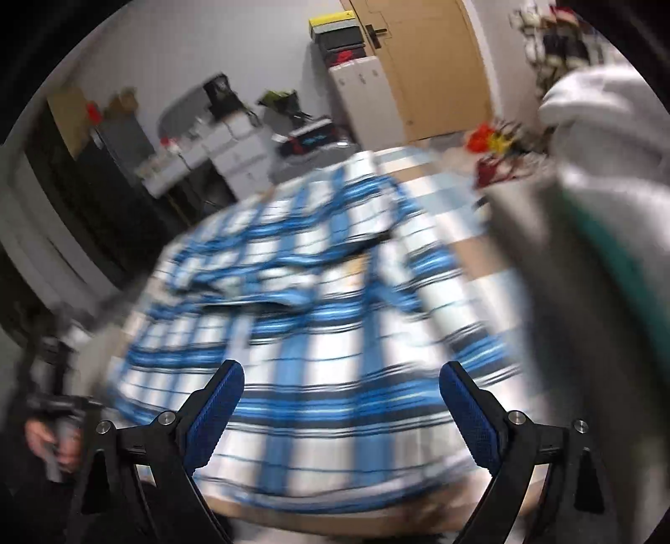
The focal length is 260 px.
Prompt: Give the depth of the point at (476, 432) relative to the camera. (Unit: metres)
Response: 0.068 metres

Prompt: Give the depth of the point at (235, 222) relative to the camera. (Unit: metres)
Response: 0.434 metres

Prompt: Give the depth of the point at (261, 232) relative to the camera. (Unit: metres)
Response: 0.380 metres

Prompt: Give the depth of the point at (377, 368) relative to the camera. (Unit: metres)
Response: 0.187 metres

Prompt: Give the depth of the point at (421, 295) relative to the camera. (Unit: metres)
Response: 0.213 metres

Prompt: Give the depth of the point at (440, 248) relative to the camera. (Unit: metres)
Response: 0.231 metres

